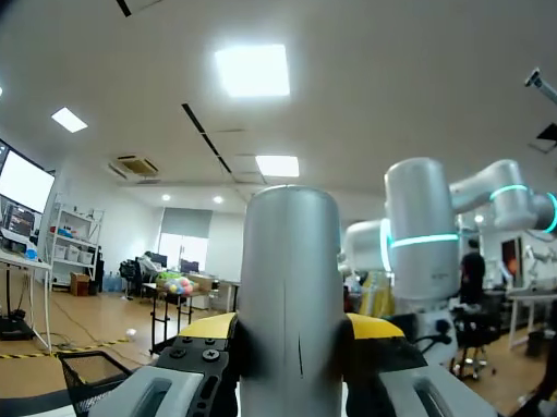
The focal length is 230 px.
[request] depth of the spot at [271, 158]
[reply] 3.32 metres
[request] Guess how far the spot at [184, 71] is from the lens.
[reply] 1.78 metres
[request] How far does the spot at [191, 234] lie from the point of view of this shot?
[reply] 5.48 metres
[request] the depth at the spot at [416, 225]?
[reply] 0.25 metres
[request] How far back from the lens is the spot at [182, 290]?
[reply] 1.88 metres
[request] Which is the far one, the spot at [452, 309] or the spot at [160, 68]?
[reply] The spot at [160, 68]
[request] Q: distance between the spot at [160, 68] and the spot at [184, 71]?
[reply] 0.26 metres
